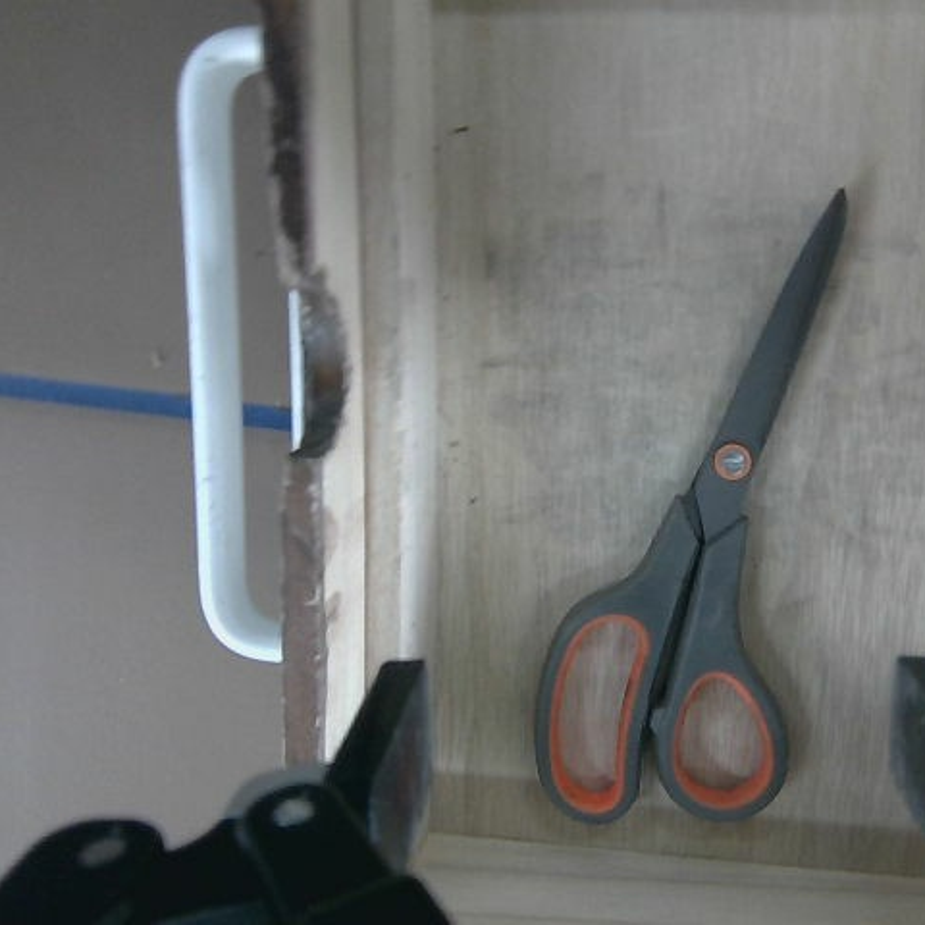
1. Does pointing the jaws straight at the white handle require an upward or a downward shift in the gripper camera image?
up
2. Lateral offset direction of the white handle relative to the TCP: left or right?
left
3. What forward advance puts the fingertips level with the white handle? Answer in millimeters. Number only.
86
